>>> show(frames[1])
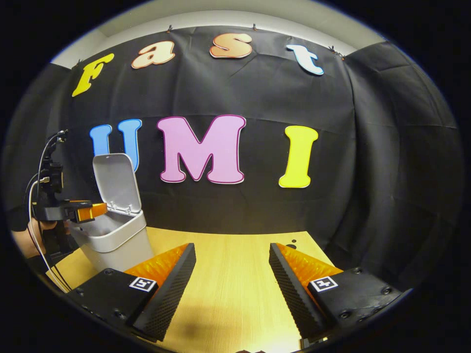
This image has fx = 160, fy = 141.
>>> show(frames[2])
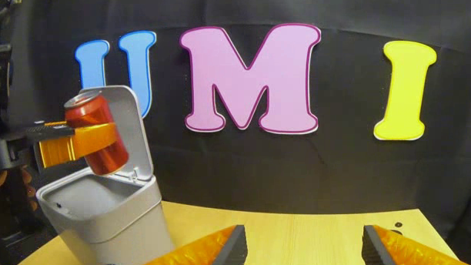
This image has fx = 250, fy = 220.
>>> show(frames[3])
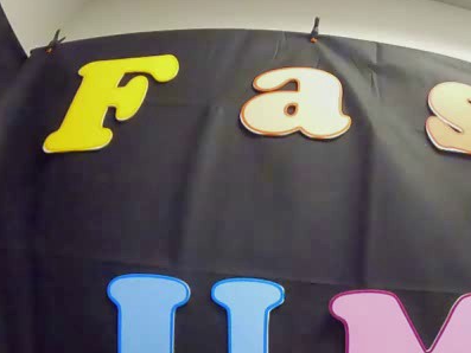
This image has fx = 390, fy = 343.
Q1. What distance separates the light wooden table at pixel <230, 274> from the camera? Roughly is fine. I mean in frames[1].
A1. Around 43 centimeters

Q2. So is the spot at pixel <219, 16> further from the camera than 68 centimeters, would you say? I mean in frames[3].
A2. Yes

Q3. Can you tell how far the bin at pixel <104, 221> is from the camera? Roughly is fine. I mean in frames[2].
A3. Around 29 centimeters

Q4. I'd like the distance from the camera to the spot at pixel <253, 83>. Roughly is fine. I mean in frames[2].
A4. Around 57 centimeters

